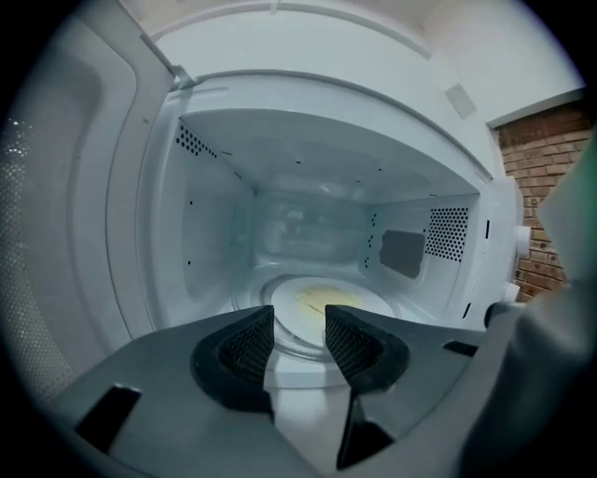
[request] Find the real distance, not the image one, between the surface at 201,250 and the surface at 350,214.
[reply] 292 mm
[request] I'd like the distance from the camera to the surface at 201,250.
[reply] 119 mm
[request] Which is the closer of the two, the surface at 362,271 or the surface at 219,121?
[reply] the surface at 219,121
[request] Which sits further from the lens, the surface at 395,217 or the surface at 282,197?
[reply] the surface at 282,197
